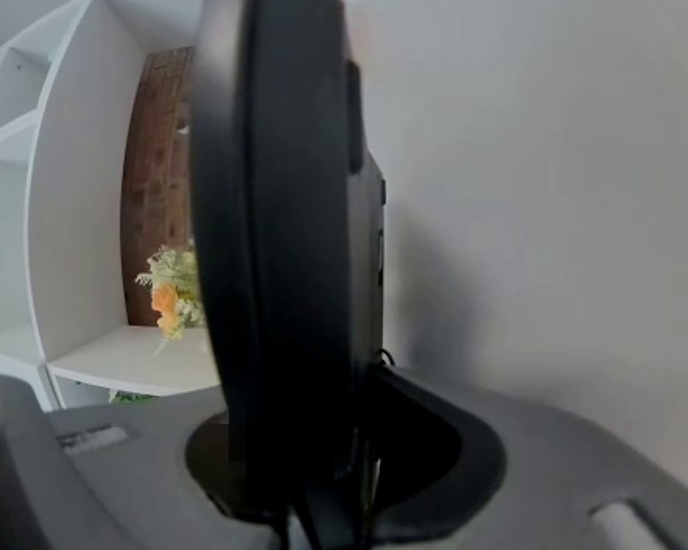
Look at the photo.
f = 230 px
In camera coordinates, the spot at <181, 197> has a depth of 50.2 cm.
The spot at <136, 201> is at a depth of 47.9 cm.
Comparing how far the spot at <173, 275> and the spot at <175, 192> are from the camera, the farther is the spot at <175, 192>.
